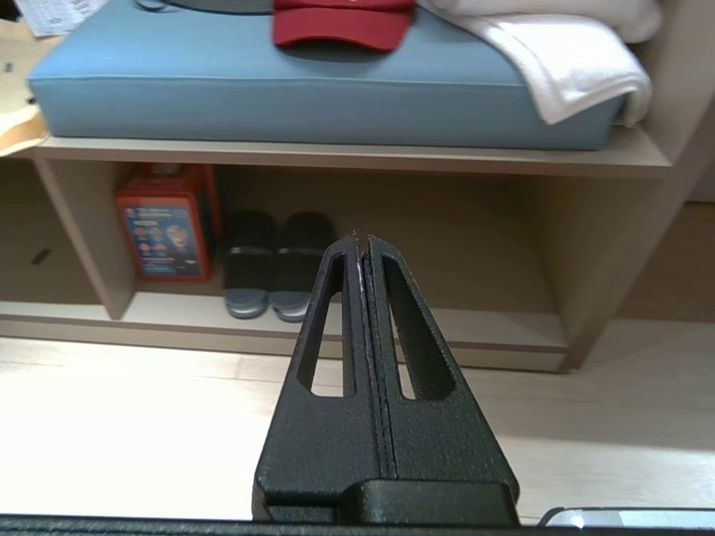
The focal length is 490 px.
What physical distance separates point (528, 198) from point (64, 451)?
993 mm

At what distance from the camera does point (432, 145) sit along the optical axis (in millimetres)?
611

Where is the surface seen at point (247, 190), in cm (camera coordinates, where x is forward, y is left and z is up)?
(111.7, 25.7, 18.1)

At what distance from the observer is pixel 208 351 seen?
0.884m

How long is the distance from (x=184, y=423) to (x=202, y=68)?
0.553 meters

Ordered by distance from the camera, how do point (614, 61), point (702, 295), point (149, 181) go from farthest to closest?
point (702, 295)
point (149, 181)
point (614, 61)

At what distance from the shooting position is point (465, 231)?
1.042 meters

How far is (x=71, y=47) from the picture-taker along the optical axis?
0.586 m

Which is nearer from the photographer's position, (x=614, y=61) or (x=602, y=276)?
(x=614, y=61)

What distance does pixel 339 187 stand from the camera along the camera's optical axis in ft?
3.735

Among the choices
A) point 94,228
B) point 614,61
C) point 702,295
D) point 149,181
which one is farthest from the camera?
point 702,295

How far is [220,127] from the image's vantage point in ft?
1.948

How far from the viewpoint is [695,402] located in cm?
86.3

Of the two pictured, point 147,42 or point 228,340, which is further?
point 228,340

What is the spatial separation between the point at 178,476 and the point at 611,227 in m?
0.742

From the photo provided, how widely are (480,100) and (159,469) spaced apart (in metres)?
0.694

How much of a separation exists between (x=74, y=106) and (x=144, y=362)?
1.548 ft

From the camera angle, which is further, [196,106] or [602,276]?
[602,276]

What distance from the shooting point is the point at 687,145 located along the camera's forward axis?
0.578 meters

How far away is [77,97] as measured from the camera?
570mm

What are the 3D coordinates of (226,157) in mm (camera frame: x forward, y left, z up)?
(604, 167, 140)

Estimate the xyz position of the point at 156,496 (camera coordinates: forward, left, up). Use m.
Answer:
(0.697, 0.300, -0.343)

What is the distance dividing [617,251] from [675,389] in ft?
1.139
